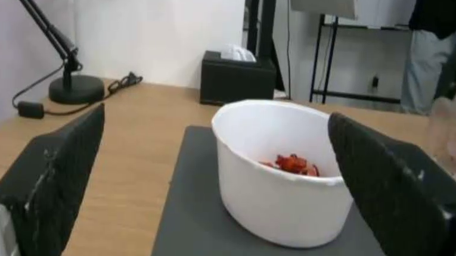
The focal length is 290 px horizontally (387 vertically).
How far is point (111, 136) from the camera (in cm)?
61.5
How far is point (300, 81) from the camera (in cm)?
298.6
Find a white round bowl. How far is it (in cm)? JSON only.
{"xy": [297, 211], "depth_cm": 35.1}
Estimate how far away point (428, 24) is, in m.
2.023
